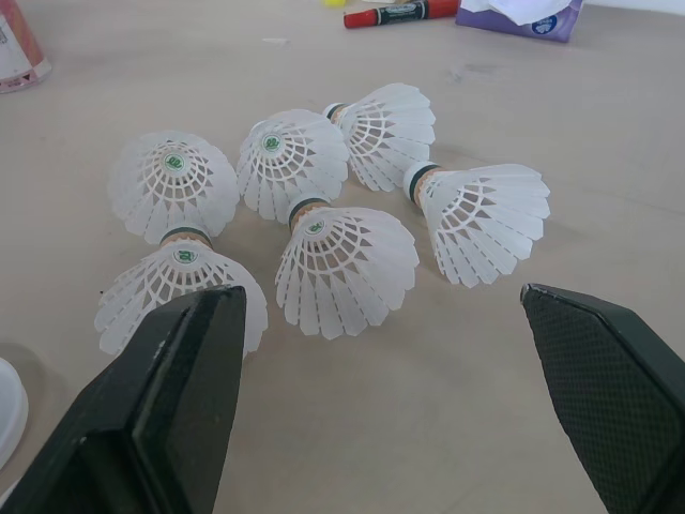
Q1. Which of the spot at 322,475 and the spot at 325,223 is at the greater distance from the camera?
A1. spot at 325,223

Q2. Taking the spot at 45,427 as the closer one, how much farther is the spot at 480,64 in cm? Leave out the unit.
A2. 22.5

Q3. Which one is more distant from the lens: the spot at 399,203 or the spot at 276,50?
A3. spot at 276,50

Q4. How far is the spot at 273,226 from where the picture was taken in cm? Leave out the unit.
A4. 24.0

